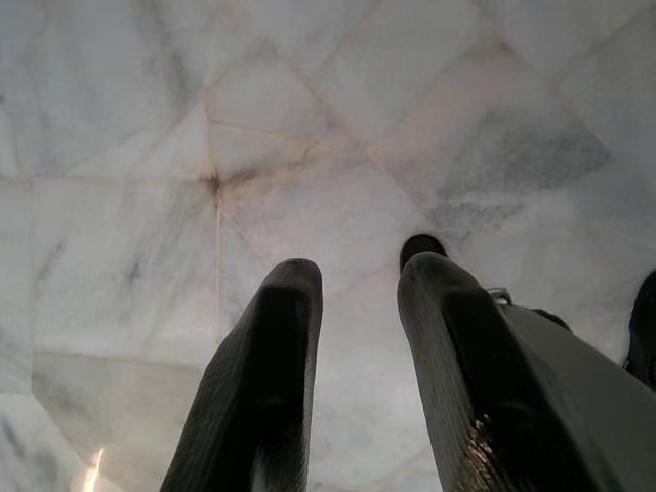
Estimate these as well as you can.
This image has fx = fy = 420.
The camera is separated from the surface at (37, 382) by 81.0 cm.
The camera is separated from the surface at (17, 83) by 82.8 cm.
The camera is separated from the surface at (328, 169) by 67.0 cm.
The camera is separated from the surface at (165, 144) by 72.6 cm.
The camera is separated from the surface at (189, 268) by 72.7 cm.
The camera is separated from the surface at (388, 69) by 65.1 cm.
